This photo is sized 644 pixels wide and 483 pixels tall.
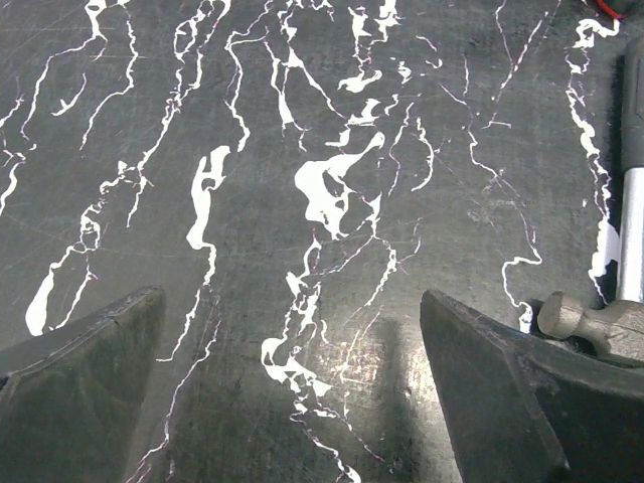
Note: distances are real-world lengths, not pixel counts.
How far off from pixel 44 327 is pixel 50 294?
0.014 meters

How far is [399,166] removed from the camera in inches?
8.02

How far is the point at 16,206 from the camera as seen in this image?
18.8 cm

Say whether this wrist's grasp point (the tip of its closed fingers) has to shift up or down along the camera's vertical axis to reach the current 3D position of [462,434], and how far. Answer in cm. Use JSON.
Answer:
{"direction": "down", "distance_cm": 3.1}

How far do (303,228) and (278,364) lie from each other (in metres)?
0.058

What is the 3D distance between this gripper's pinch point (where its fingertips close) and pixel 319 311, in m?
0.032

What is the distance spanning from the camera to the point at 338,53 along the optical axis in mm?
226

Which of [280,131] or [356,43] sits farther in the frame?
[356,43]

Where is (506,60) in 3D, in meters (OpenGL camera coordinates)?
(0.095, 0.093, -0.229)

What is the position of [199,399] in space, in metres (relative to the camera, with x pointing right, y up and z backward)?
(-0.047, -0.061, -0.163)

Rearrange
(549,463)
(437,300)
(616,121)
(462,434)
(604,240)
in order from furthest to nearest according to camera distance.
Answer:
(616,121) → (604,240) → (437,300) → (462,434) → (549,463)

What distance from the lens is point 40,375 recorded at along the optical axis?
7.6cm

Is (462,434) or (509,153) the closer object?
(462,434)

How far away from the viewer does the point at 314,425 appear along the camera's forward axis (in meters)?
0.162

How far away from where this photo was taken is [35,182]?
192mm

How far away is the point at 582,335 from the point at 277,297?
0.118m

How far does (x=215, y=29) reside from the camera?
0.752ft

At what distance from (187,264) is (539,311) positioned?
14.6 cm

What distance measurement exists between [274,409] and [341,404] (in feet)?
0.084

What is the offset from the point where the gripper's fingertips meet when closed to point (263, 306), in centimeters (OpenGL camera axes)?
(-1.4, -0.7, -2.8)

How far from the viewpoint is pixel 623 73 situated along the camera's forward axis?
229 millimetres

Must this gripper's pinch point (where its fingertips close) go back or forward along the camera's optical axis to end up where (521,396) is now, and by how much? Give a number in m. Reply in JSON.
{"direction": "back", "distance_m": 0.063}

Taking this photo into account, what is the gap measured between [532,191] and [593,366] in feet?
0.436

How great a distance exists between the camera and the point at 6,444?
0.066 m

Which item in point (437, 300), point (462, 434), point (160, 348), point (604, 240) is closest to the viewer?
point (462, 434)

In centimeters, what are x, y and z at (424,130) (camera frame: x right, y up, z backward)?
(4.9, 5.3, -21.1)

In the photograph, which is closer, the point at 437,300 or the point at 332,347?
the point at 437,300
